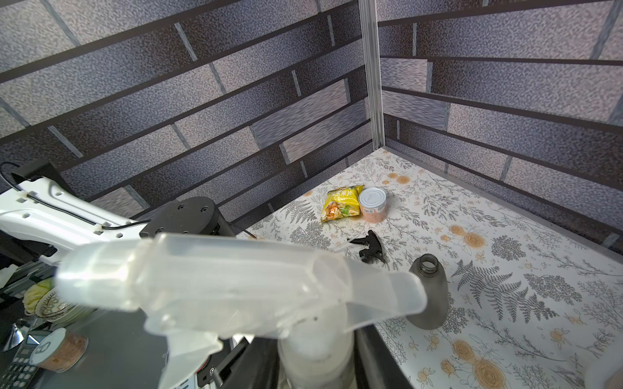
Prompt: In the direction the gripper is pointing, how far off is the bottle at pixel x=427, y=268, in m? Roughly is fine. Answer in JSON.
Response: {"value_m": 0.19}

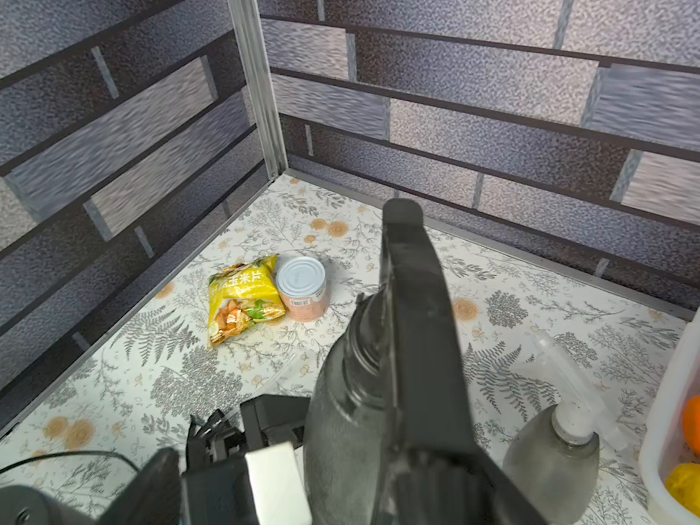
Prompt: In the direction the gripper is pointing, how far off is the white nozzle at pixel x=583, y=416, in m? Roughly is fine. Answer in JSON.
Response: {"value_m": 0.18}

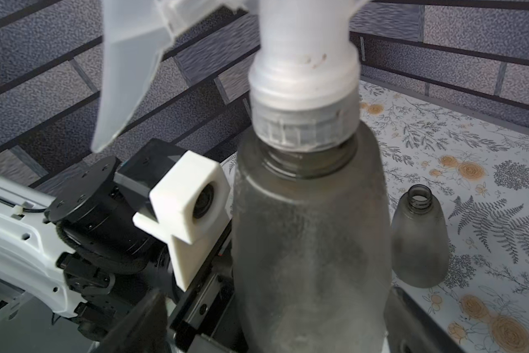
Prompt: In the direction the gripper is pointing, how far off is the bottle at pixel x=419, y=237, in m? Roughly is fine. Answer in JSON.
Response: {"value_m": 0.20}

